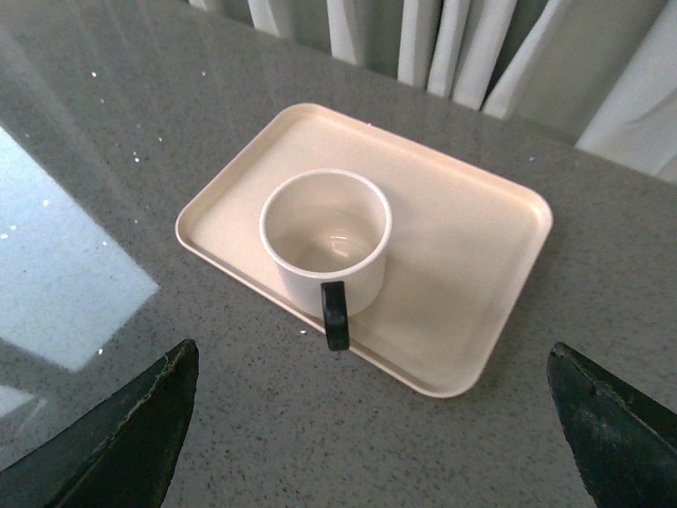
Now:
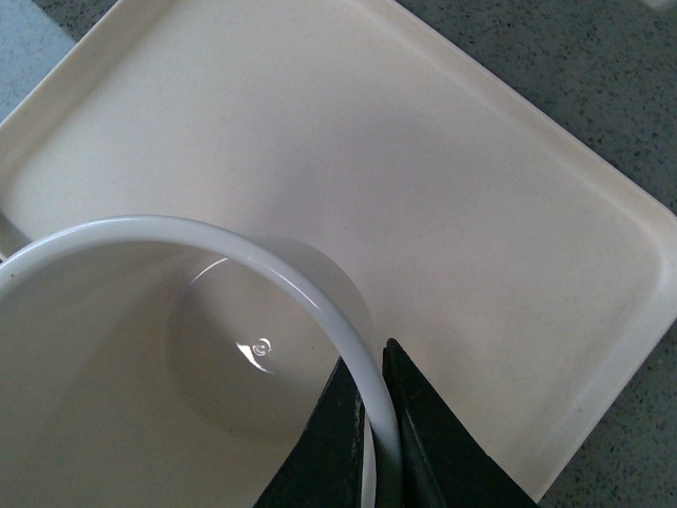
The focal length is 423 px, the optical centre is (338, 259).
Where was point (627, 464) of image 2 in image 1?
[556, 322]
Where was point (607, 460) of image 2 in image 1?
[544, 322]
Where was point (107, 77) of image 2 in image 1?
[234, 179]
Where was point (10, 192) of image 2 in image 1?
[186, 235]
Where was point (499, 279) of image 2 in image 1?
[457, 240]
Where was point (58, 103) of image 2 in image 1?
[211, 191]
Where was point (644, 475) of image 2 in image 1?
[568, 326]
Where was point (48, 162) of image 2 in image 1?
[205, 219]
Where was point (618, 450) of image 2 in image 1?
[549, 315]
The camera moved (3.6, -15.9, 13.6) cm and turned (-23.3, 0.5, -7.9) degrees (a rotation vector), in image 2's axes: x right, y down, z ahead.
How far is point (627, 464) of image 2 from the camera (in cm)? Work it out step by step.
Match in image 1: (556, 322)
Lens distortion: small
Without the rotation = (556, 322) rotated by (23.3, -0.5, 7.9) degrees = (554, 178)
Parallax in y = 178 - 464 = -286 px
Pixels from centre = 178 - 259 = -81 px
Depth = (focal length · move down - pixels from centre · move ahead) / parallax = (423 · (-15.9) - (-81) · 13.6) / (-286) = (-6725.7 - (-1101.6)) / (-286) = -5624.1 / (-286) = 19.7 cm
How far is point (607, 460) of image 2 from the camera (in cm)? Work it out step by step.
Match in image 1: (544, 322)
Lens distortion: small
Without the rotation = (544, 322) rotated by (23.3, -0.5, 7.9) degrees = (543, 176)
Parallax in y = 176 - 460 = -284 px
Pixels from centre = 176 - 259 = -83 px
Depth = (focal length · move down - pixels from centre · move ahead) / parallax = (423 · (-15.9) - (-83) · 13.6) / (-284) = (-6725.7 - (-1128.8)) / (-284) = -5596.9 / (-284) = 19.7 cm
